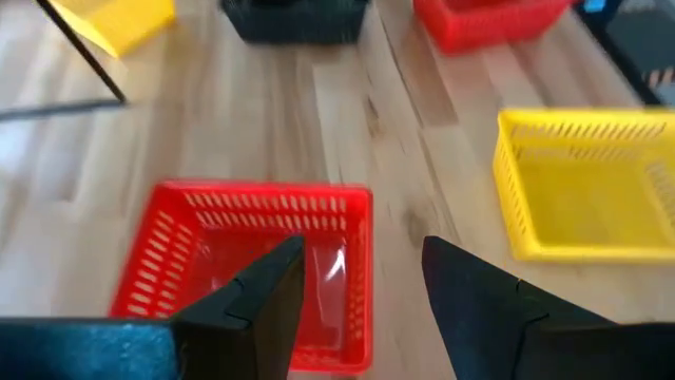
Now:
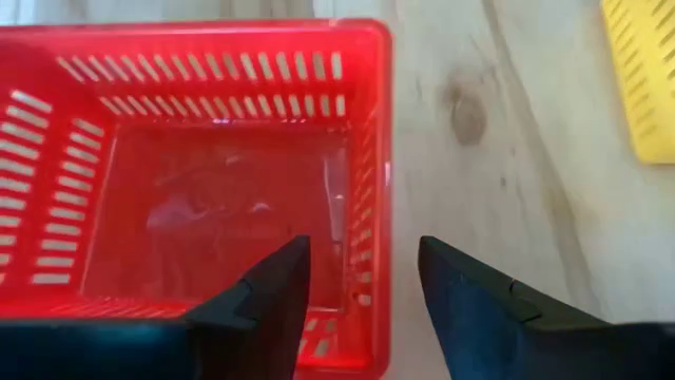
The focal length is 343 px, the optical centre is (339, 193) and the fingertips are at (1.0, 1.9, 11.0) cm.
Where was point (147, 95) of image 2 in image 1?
[226, 213]
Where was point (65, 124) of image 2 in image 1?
[176, 228]
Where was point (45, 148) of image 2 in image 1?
[168, 243]
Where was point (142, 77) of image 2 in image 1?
[231, 205]
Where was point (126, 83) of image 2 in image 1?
[217, 207]
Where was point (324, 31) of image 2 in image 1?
[335, 190]
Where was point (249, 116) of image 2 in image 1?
[287, 227]
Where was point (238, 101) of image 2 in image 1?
[282, 219]
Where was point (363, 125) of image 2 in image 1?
[356, 236]
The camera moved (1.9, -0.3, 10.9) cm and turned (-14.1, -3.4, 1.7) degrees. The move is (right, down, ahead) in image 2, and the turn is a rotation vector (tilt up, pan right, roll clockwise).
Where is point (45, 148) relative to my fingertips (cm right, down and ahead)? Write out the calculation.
Match in image 1: (168, 243)
Lens distortion: small
With the camera's turn undone = (168, 243) rotated by (14.1, 3.4, -1.7) degrees = (194, 163)
Disparity in x = 194 - 45 = 149 px
Pixels from centre = 194 - 339 = -145 px
Depth = (focal length · move right - pixels from centre · move ahead) / disparity = (343 · 1.9 - (-145) · 10.9) / 149 = (651.7 - (-1580.5)) / 149 = 2232.2 / 149 = 15.0 cm
Right of the camera ≈ -13.1 cm
Down from the camera ≈ -2.0 cm
From the fingertips = (right, down, depth) - fingertips = (-13.1, -2.0, 15.0) - (1.0, 1.9, 11.0) = (-14.1, -3.9, 4.0) cm
Would the fingertips close on that exact spot? no
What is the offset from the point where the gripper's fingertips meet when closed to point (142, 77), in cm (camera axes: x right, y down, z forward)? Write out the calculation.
Match in image 1: (231, 205)
Lens distortion: small
With the camera's turn undone = (231, 205) rotated by (14.1, 3.4, -1.7) degrees = (250, 123)
Disparity in x = 250 - 142 = 108 px
Pixels from centre = 250 - 339 = -89 px
Depth = (focal length · move right - pixels from centre · move ahead) / disparity = (343 · 1.9 - (-89) · 10.9) / 108 = (651.7 - (-970.1)) / 108 = 1621.8 / 108 = 15.0 cm
Right of the camera = (x - centre x) · depth / focal length = (142 - 339) · 15.0 / 343 = -8.6 cm
Down from the camera = (y - centre y) · depth / focal length = (77 - 193) · 15.0 / 343 = -5.1 cm
From the fingertips = (right, down, depth) - fingertips = (-8.6, -5.1, 15.0) - (1.0, 1.9, 11.0) = (-9.6, -7.0, 4.0) cm
Would the fingertips close on that exact spot? no
